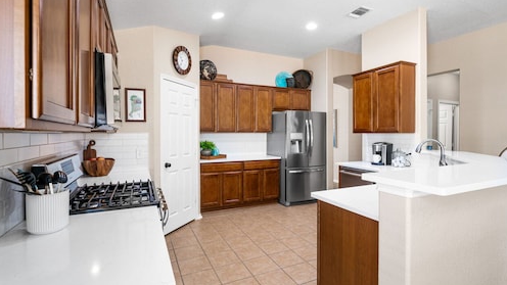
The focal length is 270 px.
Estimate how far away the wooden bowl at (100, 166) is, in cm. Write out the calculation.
Endpoints: (82, 164), (114, 164)
Actual span: about 31.3 cm
Span in the image = 114 - 82 = 32 px
Distance from the camera = focal length * actual span / span in the image = 270 * 31.3 / 32 = 264.1 cm
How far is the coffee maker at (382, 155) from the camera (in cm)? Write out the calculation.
Endpoints: (382, 141), (382, 165)
Actual span: about 33.1 cm
Span in the image = 165 - 141 = 24 px
Distance from the camera = focal length * actual span / span in the image = 270 * 33.1 / 24 = 372.4 cm
